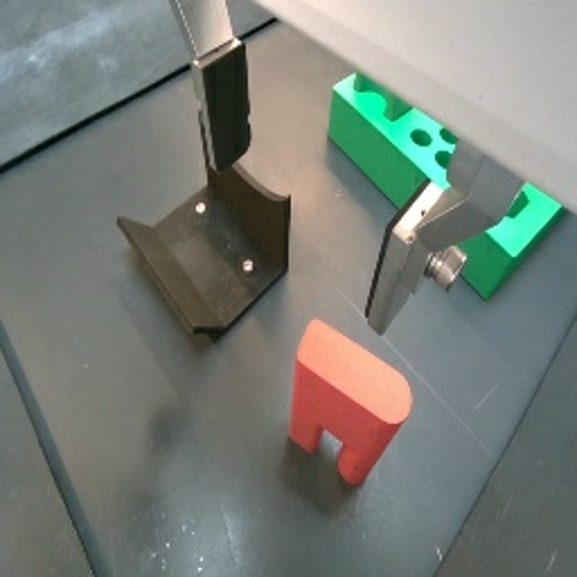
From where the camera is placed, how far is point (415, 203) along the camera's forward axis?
4.36 inches

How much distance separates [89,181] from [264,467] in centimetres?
30.8

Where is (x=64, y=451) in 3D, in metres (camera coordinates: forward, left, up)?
(0.266, 0.166, -0.094)

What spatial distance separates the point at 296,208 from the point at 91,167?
24.0 centimetres

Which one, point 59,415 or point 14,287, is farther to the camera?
point 14,287

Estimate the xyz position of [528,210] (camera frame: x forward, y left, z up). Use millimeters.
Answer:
(315, -223, 53)

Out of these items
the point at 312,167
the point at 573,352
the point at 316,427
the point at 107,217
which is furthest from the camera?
the point at 312,167

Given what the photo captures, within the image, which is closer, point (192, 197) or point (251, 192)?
point (251, 192)

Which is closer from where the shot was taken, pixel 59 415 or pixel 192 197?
pixel 59 415

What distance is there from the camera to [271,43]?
527 millimetres

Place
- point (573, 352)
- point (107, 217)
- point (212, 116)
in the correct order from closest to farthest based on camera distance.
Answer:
point (212, 116), point (573, 352), point (107, 217)

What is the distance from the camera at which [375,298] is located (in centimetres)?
13.4

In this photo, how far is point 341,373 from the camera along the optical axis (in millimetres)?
189

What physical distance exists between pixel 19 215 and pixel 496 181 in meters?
0.44

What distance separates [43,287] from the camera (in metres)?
0.33

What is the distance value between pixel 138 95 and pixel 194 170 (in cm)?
14.1

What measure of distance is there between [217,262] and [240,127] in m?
0.18

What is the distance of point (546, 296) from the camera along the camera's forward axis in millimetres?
337

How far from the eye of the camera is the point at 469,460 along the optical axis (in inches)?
10.57

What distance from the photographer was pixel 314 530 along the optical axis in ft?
0.81

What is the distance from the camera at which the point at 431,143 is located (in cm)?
35.4

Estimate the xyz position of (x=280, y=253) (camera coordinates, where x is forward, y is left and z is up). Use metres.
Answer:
(0.326, 0.001, 0.024)

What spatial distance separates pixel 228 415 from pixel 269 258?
119 millimetres
